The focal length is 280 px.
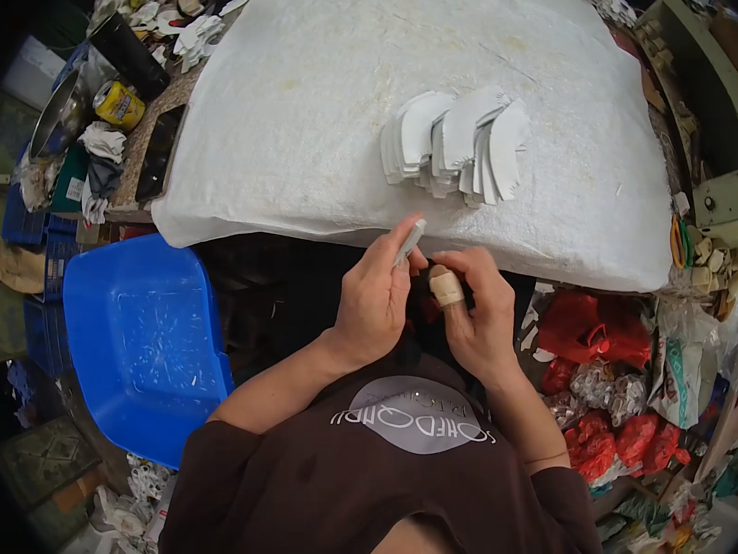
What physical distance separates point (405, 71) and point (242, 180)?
0.274 m

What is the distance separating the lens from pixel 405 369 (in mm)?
351

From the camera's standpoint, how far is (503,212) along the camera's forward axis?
0.318m

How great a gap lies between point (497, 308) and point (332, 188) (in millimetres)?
229

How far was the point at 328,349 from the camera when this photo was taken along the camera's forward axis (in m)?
0.247

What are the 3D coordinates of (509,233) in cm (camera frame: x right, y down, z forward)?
(17.2, -5.5, 31.6)

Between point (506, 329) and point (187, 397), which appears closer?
point (506, 329)

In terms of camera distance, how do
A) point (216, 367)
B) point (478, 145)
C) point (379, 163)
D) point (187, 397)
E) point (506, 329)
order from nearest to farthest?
point (506, 329)
point (478, 145)
point (379, 163)
point (216, 367)
point (187, 397)

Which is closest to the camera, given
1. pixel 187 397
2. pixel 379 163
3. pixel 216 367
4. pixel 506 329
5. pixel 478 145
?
pixel 506 329

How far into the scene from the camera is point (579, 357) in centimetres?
76.1

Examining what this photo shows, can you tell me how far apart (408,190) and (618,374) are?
121.9 centimetres

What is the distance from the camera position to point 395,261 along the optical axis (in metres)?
0.223

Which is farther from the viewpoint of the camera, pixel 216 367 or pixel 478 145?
pixel 216 367

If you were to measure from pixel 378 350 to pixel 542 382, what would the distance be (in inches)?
45.51

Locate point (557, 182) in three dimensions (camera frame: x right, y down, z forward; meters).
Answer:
(0.263, -0.136, 0.317)

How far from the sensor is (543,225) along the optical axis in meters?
0.316

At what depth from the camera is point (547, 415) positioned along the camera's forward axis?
0.232m

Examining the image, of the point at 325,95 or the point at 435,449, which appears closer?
the point at 435,449

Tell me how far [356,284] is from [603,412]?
1215 millimetres

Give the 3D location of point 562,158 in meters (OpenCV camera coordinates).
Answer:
(0.279, -0.176, 0.316)

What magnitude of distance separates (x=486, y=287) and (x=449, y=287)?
0.030 meters

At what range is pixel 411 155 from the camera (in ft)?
0.849

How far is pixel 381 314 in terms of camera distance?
0.713 feet
